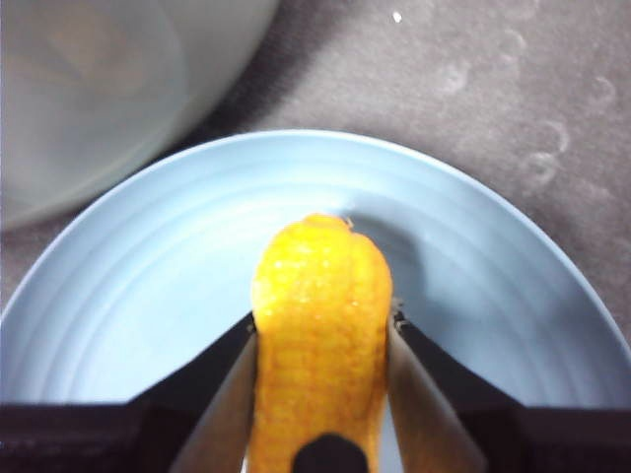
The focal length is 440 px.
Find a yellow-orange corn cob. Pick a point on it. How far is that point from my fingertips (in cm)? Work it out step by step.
Where the fingertips would meet: pixel (323, 320), depth ≈ 13.4 cm
Yellow-orange corn cob: pixel (322, 281), depth ≈ 10.9 cm
Ahead = object depth − fingertip depth = 10.9 − 13.4 = -2.5 cm
Right of the fingertips ≈ 0.0 cm
Down from the fingertips ≈ -1.4 cm
Total distance = √(ahead² + right² + down²) = √((-2.5)² + 0.0² + (-1.4)²) = 2.9 cm
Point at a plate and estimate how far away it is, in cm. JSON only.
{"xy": [143, 281], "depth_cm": 16.0}
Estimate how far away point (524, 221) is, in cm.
12.5
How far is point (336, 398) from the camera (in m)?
0.106
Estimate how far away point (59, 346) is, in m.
0.156
